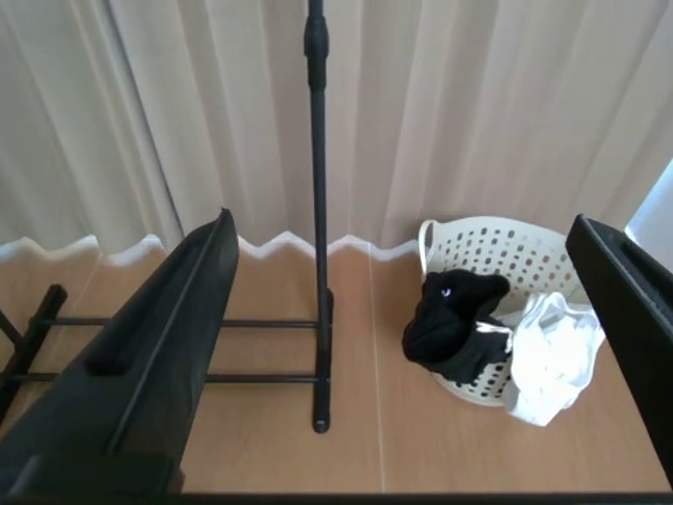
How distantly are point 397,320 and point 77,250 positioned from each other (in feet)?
3.227

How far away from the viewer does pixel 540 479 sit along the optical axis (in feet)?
3.196

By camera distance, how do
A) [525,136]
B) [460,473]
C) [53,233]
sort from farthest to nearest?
[53,233] → [525,136] → [460,473]

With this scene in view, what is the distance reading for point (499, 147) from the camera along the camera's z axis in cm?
115.7

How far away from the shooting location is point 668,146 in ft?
3.771

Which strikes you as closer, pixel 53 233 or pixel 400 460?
pixel 400 460

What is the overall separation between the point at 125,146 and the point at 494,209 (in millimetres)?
1010

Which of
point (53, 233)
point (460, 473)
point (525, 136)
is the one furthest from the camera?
point (53, 233)

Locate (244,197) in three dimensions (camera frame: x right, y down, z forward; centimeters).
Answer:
(-24.8, -15.1, 126.3)

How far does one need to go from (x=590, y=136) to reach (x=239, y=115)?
0.893m

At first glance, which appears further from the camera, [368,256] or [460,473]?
[368,256]

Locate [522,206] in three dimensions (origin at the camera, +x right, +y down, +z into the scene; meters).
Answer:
(0.550, -0.135, 1.309)

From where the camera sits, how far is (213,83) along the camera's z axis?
1042 millimetres

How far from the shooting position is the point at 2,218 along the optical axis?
1.363 metres

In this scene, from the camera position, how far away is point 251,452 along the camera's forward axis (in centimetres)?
102.1

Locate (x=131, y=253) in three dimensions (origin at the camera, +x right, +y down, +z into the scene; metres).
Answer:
(-0.615, 0.002, 1.414)

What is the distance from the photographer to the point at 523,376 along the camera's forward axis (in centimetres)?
80.2

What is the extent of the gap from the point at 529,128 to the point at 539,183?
19.6 centimetres

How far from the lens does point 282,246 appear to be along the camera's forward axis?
57.24 inches

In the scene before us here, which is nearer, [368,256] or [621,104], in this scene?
[621,104]

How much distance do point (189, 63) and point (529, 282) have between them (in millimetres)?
979

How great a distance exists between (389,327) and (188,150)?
0.699 metres

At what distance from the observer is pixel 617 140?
1145 millimetres
